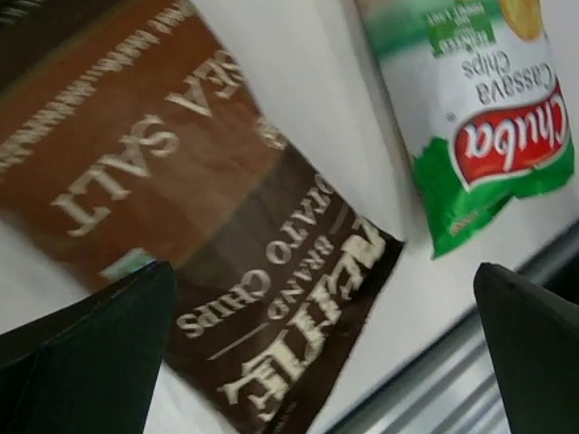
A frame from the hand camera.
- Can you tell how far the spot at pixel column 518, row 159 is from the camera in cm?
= 36.2
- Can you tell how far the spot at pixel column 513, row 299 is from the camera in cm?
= 12.1
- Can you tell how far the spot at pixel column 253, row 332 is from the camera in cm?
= 27.1
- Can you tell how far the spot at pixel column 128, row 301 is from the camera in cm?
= 12.2
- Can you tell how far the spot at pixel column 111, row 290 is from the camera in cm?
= 12.5
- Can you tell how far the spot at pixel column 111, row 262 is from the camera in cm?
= 24.6
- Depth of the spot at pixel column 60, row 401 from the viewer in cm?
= 9.2
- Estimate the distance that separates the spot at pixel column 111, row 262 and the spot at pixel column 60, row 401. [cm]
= 16.0
